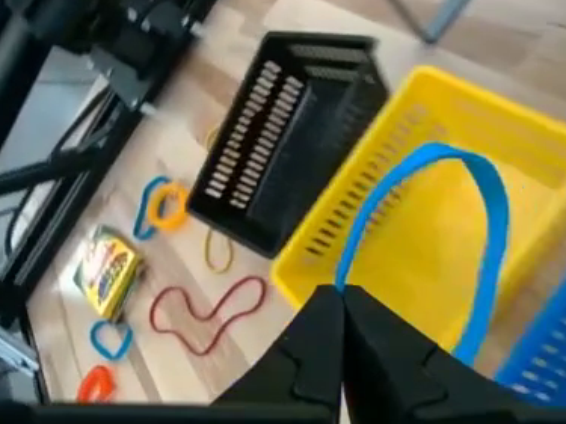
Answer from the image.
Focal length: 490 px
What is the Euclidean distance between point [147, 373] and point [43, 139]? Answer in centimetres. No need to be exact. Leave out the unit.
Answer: 52
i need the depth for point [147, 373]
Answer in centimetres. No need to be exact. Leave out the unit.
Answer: 44
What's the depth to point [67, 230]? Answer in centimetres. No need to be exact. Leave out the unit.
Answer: 62
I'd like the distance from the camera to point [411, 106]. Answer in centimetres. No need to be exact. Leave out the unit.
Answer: 28
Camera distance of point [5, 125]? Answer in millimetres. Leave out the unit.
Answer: 864
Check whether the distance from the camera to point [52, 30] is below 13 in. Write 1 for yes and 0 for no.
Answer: 0
